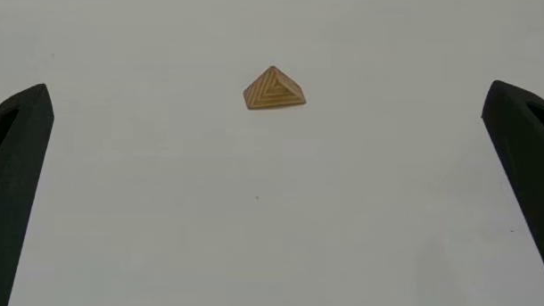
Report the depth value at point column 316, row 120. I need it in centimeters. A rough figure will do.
45 cm
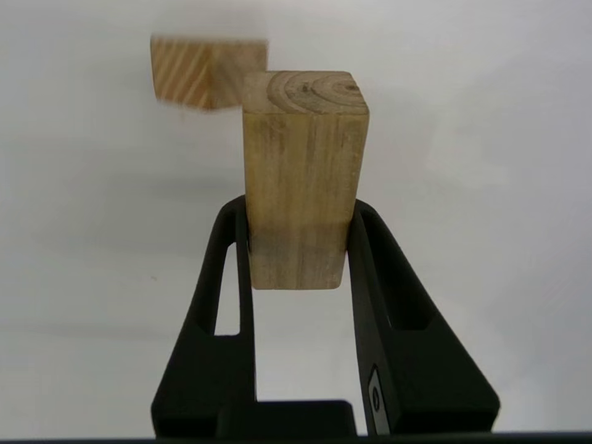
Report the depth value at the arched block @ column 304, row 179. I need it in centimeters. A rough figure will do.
10 cm
